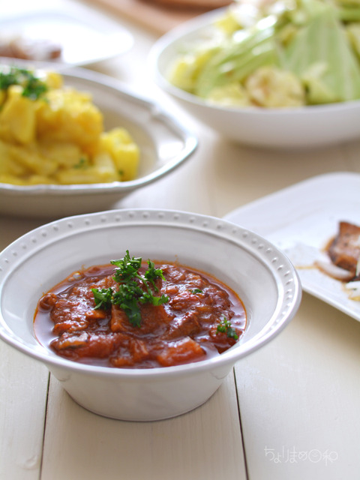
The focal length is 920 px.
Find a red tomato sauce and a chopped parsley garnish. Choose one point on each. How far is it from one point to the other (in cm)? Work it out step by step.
Red tomato sauce: pixel (156, 327), depth: about 40.7 cm
Chopped parsley garnish: pixel (131, 288), depth: about 40.9 cm
Gap across the image: about 2.0 cm
Depth gap = 40.9 - 40.7 = 0.2 cm
Distance = sqrt(gap across the image^2 + depth gap^2) = sqrt(2.0^2 + 0.2^2) = 2.0 cm
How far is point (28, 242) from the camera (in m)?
0.439
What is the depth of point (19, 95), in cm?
55.2
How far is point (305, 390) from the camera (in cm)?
44.3
